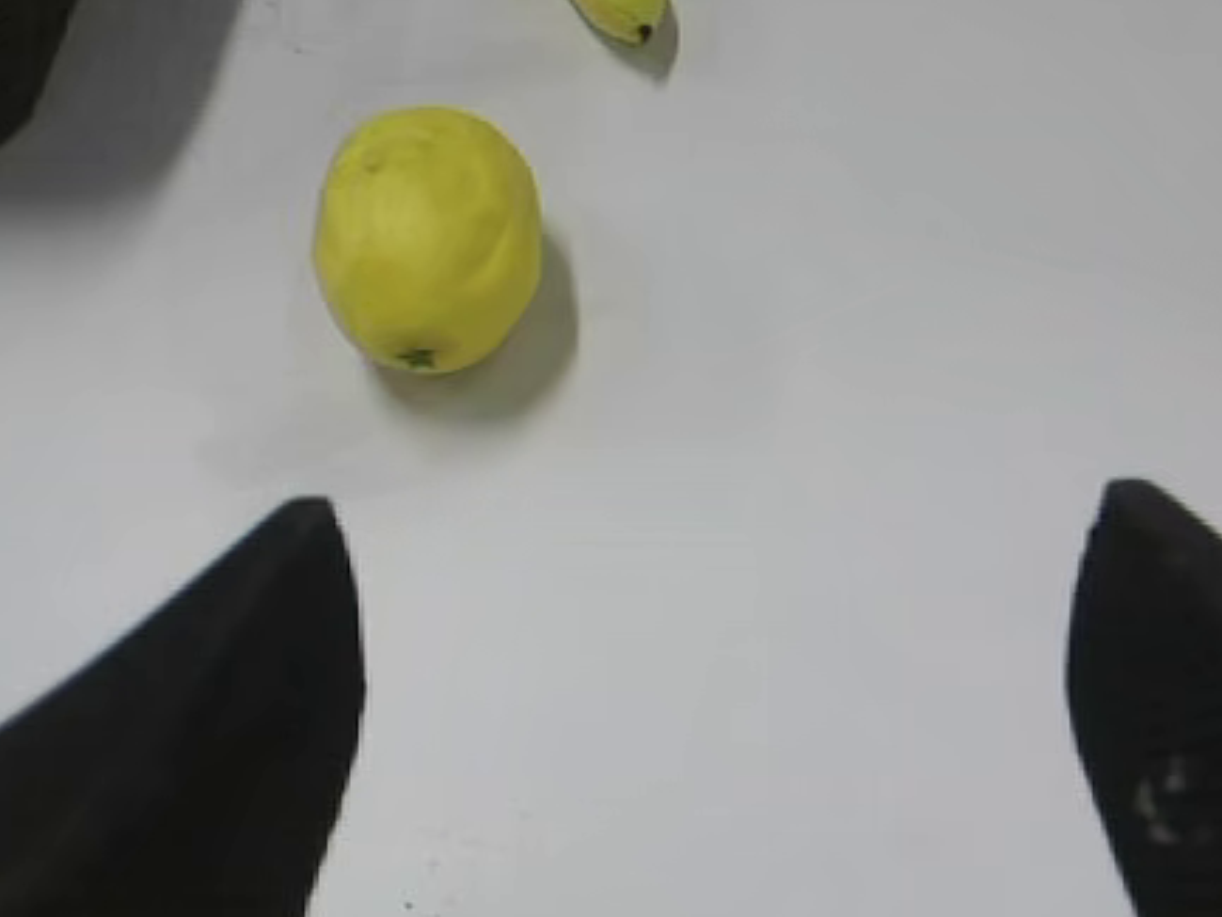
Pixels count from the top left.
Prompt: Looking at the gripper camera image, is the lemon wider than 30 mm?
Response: yep

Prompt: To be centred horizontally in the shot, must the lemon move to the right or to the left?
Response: right

